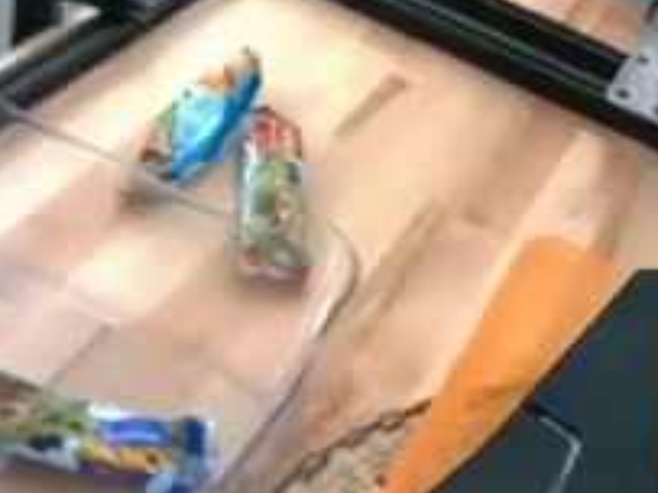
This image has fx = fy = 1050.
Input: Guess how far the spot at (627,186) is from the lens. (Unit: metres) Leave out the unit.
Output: 0.674
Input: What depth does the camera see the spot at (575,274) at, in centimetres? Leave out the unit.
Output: 52.8
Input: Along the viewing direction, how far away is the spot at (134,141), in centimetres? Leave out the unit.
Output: 63.8
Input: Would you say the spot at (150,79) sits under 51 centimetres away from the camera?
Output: No
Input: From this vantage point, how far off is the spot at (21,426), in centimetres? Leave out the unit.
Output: 47.0
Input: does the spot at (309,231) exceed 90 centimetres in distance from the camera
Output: No
